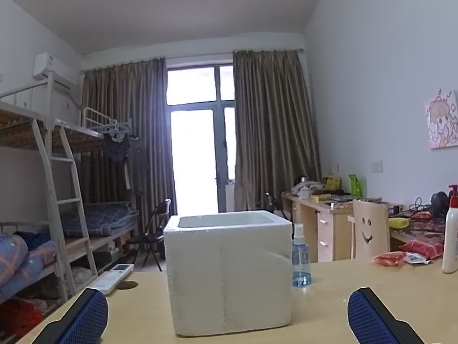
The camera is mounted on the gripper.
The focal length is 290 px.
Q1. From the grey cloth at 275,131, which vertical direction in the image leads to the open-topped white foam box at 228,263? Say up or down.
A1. down

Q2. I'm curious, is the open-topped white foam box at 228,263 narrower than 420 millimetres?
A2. yes

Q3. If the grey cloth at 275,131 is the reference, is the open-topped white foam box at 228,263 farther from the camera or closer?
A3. closer

